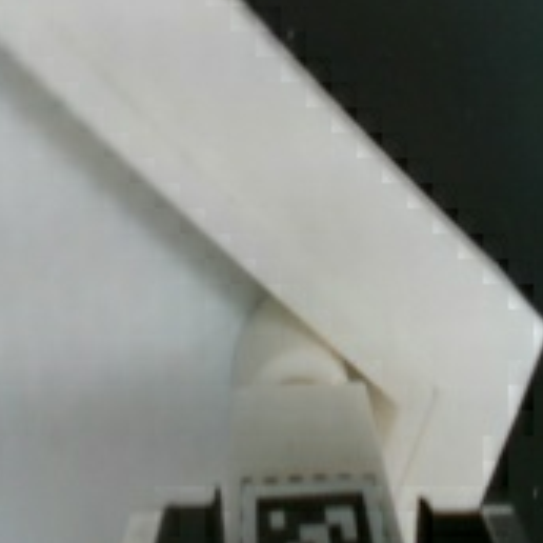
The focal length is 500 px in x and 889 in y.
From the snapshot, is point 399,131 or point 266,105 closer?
point 266,105

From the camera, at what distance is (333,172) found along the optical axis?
0.365 ft

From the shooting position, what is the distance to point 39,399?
0.147m

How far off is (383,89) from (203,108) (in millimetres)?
55

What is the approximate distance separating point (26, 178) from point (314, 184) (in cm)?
7.8

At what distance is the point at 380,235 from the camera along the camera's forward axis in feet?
0.376

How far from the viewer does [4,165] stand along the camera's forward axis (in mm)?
134

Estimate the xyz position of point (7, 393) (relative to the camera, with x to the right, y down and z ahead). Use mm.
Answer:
(-76, 20, 146)

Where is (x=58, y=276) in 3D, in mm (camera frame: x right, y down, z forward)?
(-59, 1, 140)

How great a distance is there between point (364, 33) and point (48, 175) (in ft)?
0.285

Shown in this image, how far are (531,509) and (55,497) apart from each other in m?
0.152

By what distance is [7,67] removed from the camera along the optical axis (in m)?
0.130

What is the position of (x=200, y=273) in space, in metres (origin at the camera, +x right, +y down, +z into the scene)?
(-0.020, 0.000, 0.142)

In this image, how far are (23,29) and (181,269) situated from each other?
0.053 m

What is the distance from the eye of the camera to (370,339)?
11.9cm

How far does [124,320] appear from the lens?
0.471 ft

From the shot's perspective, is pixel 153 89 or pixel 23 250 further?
pixel 23 250

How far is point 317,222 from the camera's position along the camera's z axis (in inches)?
4.46

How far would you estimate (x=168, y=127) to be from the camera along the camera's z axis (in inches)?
4.25

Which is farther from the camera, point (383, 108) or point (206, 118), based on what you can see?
point (383, 108)

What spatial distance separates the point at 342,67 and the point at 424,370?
5.1 centimetres
